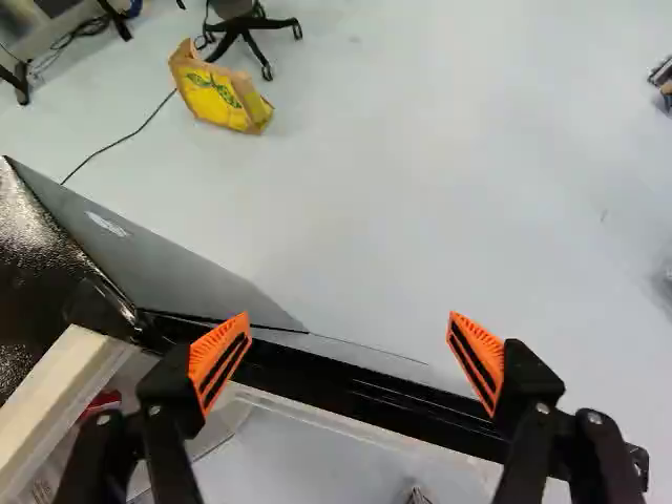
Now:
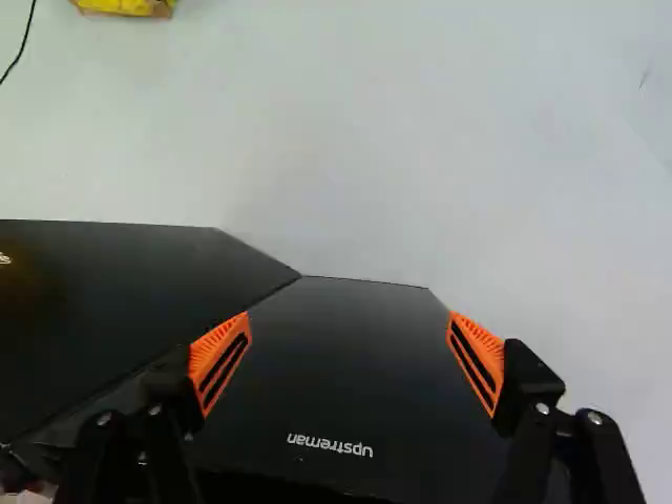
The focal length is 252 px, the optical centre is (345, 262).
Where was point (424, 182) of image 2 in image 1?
[430, 268]
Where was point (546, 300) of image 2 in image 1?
hidden
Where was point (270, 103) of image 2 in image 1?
[316, 196]
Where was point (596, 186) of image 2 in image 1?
[578, 292]
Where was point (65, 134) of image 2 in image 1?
[150, 191]
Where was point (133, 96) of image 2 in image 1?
[215, 176]
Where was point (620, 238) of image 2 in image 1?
[608, 341]
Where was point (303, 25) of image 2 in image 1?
[350, 154]
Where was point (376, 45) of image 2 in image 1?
[399, 172]
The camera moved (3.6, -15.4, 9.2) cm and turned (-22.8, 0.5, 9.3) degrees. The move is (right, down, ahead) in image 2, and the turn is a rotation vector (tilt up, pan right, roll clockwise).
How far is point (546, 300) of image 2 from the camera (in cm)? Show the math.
In image 1: hidden, so can't triangulate
Depth ≈ 86.8 cm
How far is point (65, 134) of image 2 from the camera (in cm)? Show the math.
In image 1: (150, 191)
Lens distortion: too large to triangulate
Depth ≈ 100.9 cm
